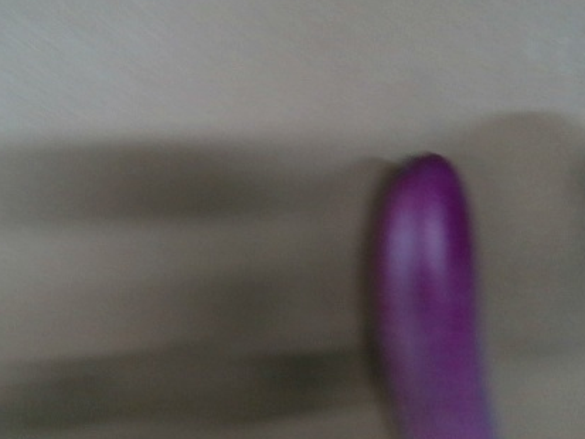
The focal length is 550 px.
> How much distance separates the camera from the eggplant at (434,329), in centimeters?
20.0
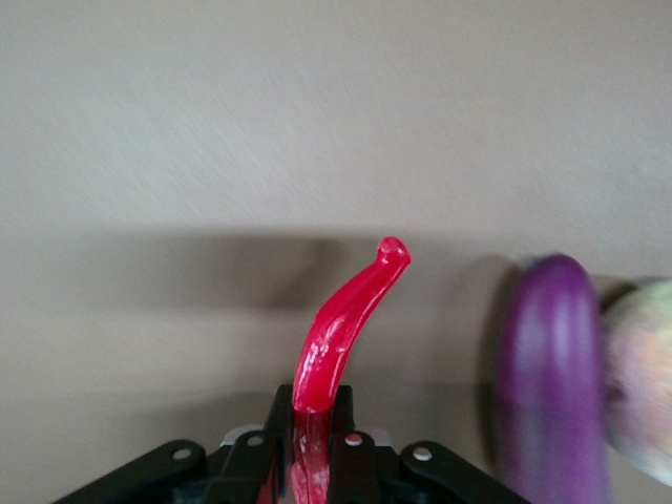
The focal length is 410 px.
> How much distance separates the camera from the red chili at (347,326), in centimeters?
13.6
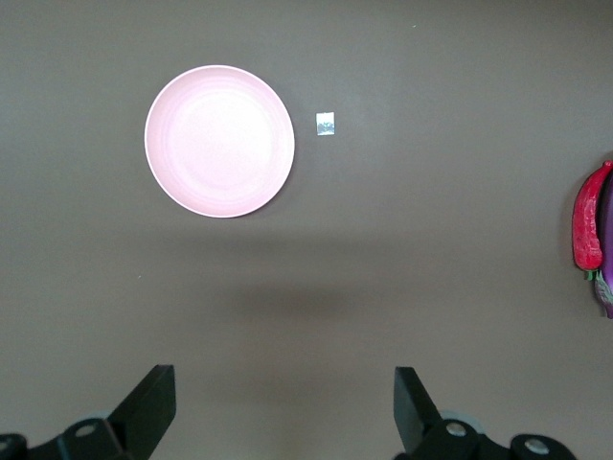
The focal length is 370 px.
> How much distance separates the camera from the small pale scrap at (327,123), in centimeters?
51.5
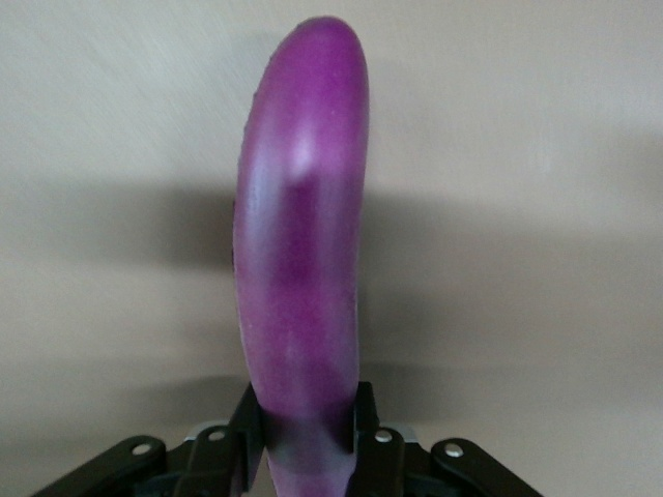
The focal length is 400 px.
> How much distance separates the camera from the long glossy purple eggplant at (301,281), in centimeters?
11.2
